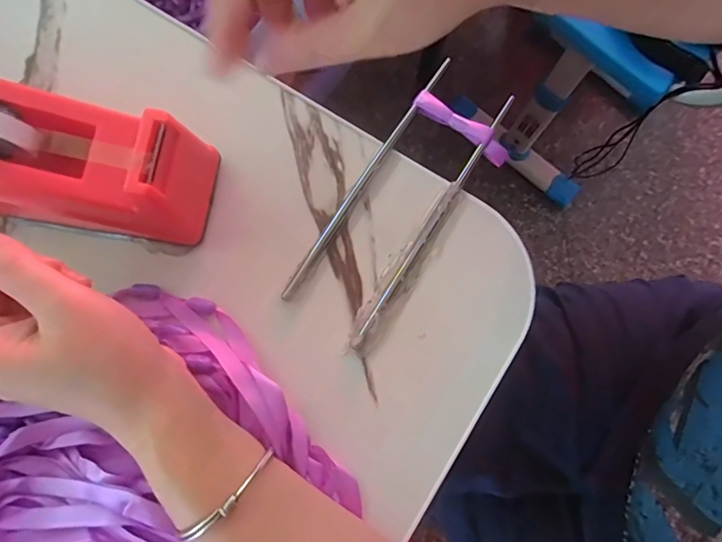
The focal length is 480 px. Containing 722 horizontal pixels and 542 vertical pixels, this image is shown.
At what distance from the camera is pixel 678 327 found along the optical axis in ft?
1.33

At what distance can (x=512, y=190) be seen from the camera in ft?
3.40

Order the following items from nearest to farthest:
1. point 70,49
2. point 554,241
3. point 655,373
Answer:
point 70,49 → point 655,373 → point 554,241

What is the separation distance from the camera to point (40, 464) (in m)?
0.25

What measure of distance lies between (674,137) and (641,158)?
9.6 cm

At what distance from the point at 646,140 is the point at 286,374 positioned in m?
1.11

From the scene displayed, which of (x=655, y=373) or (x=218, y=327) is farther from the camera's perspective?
(x=655, y=373)

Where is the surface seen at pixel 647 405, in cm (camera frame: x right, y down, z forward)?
(23.1, 10.8, 38.5)

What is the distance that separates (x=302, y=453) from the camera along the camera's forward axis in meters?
0.26

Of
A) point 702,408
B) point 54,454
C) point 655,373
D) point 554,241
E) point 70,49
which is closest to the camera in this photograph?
point 702,408

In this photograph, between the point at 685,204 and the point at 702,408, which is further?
the point at 685,204

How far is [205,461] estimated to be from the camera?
0.21 meters

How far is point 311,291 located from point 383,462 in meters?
0.10

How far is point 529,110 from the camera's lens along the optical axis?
872 mm

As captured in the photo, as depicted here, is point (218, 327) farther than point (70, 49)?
No

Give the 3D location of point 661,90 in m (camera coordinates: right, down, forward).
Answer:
(0.401, -0.241, 0.637)

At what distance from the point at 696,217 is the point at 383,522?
1.09m

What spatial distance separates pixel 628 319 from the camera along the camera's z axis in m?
0.41

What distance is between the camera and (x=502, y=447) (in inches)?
14.71

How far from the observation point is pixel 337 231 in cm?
29.2

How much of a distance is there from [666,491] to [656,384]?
0.18 metres

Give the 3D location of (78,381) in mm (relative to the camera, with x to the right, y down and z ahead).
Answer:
(-117, 45, 197)

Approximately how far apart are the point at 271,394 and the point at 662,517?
201 millimetres
